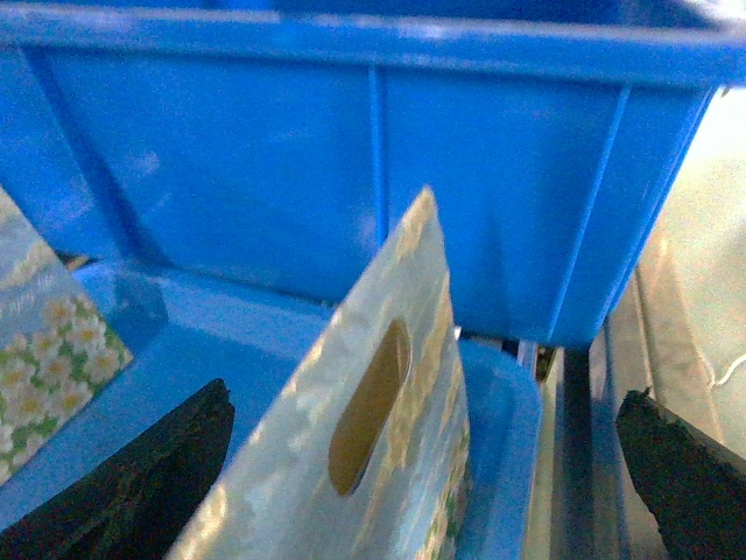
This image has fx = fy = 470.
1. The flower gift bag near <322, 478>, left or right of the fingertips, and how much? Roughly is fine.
0.02 metres to the left
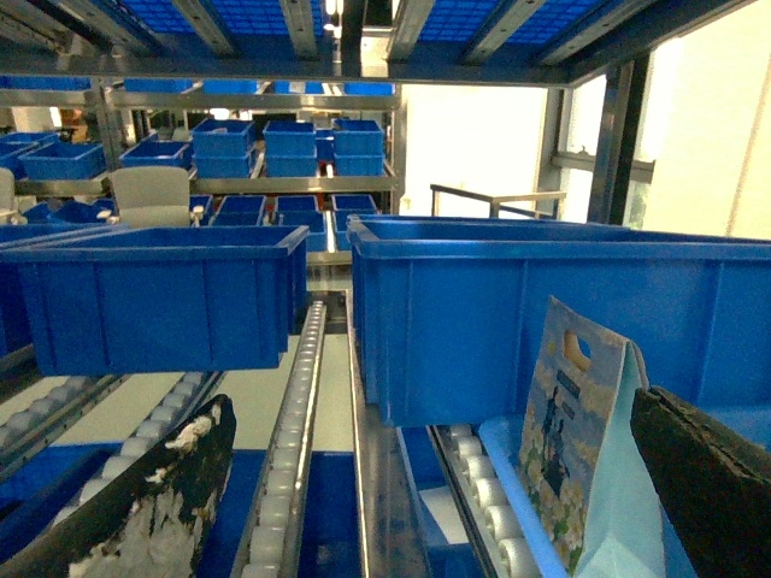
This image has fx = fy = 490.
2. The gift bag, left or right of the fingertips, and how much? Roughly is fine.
0.10 metres to the right
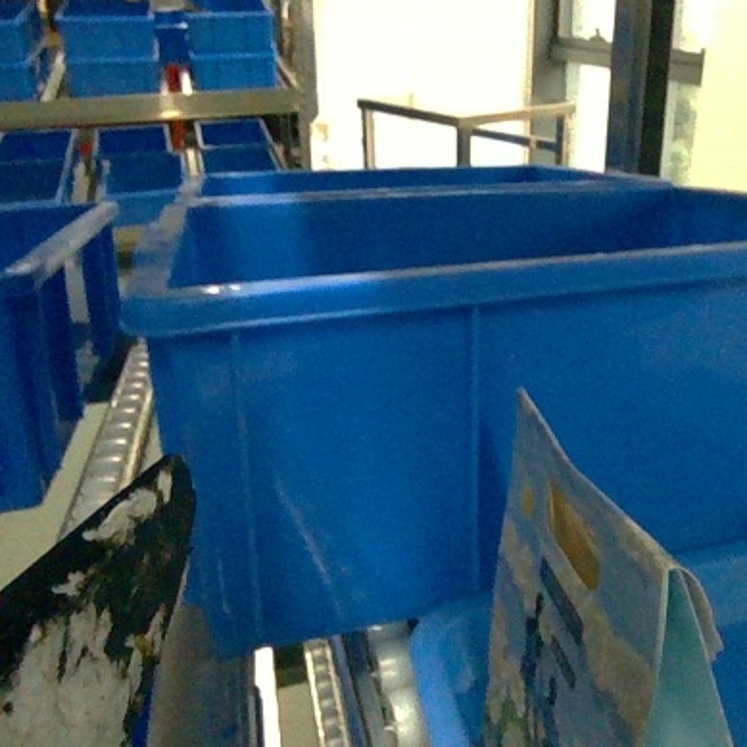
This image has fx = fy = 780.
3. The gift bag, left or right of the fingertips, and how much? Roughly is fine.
0.03 metres to the right
